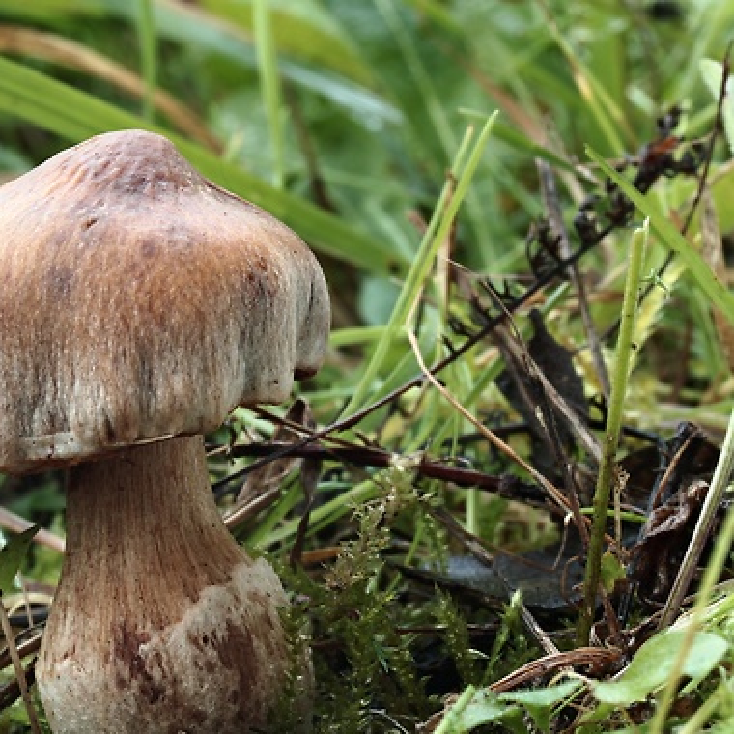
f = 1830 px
Identify whichever of the mushroom stem located at 165,630 and the small green leaf located at 661,665 lies farther from the camera. Use a full sentence. Of the mushroom stem located at 165,630 and the small green leaf located at 661,665, the camera is farther from the mushroom stem.
